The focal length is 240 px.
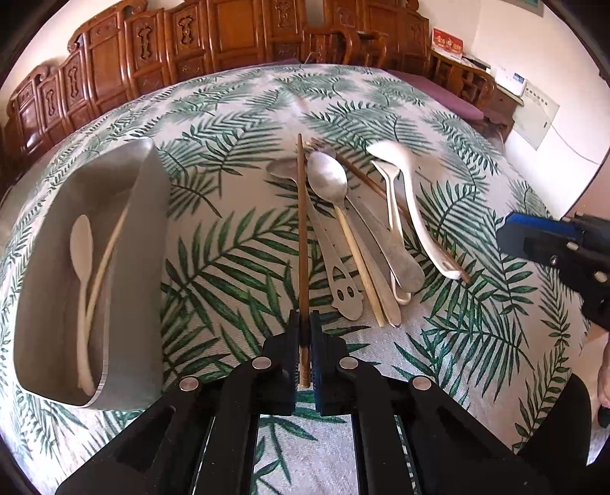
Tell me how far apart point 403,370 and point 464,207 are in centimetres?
17.6

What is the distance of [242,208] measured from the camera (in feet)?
0.580

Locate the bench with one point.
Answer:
[238, 38]

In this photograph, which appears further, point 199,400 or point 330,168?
point 330,168

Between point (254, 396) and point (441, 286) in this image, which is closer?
point (254, 396)

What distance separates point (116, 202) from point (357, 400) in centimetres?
25.7

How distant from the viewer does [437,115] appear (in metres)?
0.328

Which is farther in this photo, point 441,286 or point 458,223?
point 458,223

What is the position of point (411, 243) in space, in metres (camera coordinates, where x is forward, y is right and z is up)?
(0.166, 0.082, 0.012)

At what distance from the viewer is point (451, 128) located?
0.303 metres

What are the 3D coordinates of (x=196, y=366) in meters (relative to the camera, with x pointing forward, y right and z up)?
(0.115, -0.063, -0.062)

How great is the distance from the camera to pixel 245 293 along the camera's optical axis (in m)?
0.141

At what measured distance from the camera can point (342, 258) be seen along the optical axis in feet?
0.514

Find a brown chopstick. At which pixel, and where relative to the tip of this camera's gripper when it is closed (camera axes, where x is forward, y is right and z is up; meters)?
[303,229], offset (0.023, -0.001, 0.055)

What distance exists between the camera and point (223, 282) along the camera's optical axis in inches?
5.67

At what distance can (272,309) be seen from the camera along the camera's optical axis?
0.136 m

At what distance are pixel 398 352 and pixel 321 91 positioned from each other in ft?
1.341

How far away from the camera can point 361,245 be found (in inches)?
6.30

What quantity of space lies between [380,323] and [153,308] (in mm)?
139
